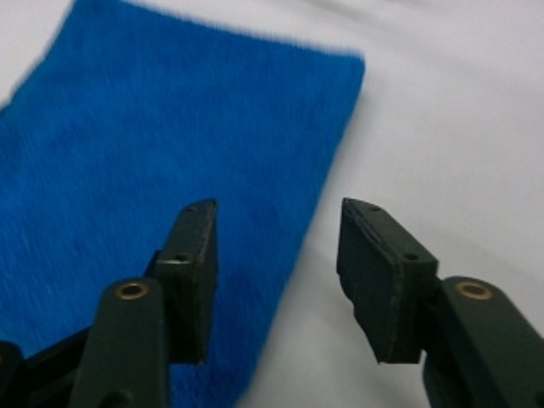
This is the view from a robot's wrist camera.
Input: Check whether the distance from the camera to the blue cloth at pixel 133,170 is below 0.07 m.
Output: No.
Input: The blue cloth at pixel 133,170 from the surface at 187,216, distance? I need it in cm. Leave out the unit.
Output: 7.7
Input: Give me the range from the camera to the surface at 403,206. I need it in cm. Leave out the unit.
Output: 13.9
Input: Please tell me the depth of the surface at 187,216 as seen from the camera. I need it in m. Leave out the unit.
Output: 0.093
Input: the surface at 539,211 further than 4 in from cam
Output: Yes.
